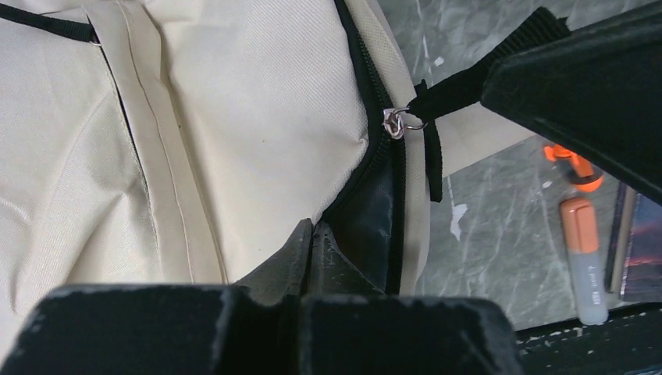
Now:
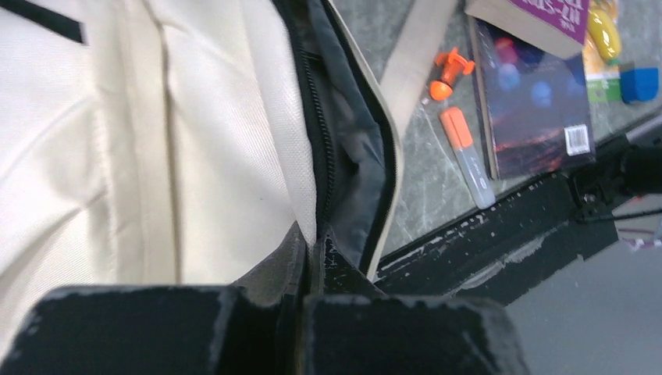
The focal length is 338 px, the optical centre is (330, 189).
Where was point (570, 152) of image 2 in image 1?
out of view
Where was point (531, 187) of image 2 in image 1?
[660, 310]
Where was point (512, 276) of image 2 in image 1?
out of view
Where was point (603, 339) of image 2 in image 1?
out of view
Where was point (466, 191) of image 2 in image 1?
[569, 296]
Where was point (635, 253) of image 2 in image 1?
out of view
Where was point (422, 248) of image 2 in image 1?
hidden
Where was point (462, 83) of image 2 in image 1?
hidden
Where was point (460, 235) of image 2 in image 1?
[547, 344]
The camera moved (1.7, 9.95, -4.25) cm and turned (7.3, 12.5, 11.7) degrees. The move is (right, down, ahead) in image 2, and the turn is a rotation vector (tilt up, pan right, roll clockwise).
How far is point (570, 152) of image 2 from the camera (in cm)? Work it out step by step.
Same point in image 1: out of view, so can't triangulate
Estimated depth ≈ 39.7 cm
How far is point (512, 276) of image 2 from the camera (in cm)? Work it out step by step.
Same point in image 1: out of view, so can't triangulate
Estimated depth ≈ 40.0 cm
